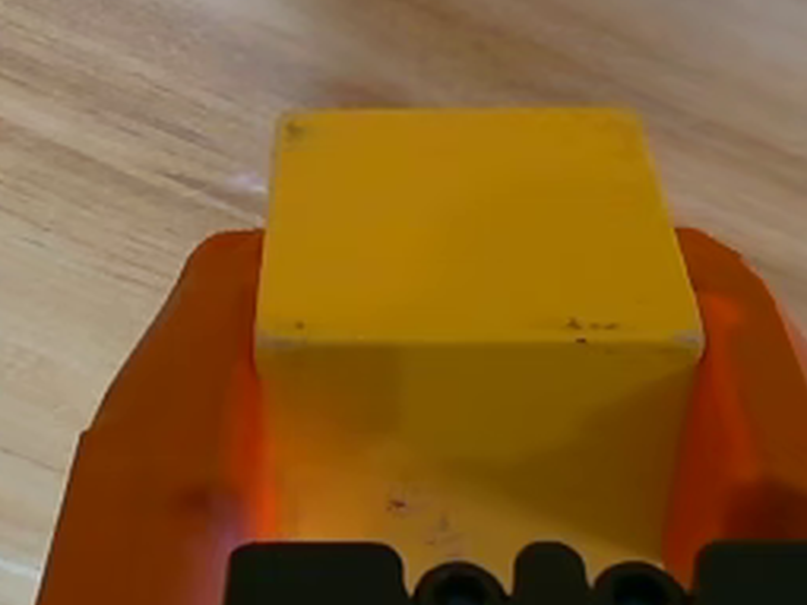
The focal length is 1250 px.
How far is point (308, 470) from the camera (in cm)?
13.0
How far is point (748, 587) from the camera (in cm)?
7.9
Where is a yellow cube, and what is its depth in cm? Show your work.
Position in the image: (476, 334)
Endpoints: (257, 342), (700, 342)
Size in the image = 700 − 257 = 443 px
Physical size ≈ 4.2 cm
Distance = focal length × physical size / size in the image = 1250 × 4.2 / 443 = 11.9 cm
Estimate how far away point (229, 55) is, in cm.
17.8
